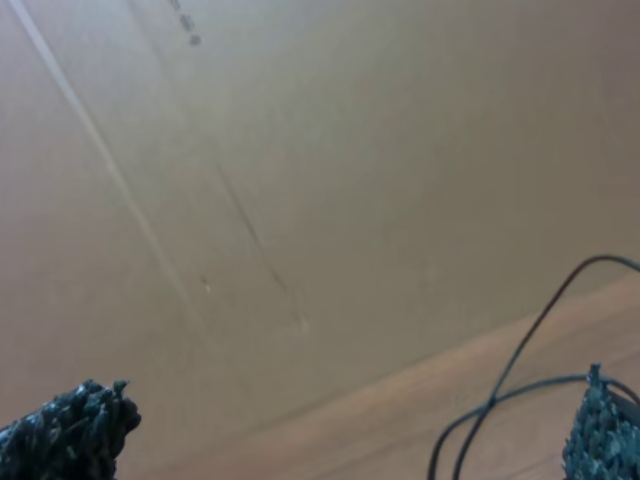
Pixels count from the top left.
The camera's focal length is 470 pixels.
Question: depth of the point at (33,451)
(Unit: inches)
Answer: 2.8 inches.

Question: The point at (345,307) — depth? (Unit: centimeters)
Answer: 64.9 centimeters.

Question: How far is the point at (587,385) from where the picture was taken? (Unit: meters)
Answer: 0.424 meters.

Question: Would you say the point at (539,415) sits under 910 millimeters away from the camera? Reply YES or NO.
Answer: YES.

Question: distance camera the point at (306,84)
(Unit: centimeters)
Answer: 60.2 centimeters.

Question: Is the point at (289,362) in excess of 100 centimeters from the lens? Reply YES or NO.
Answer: NO.

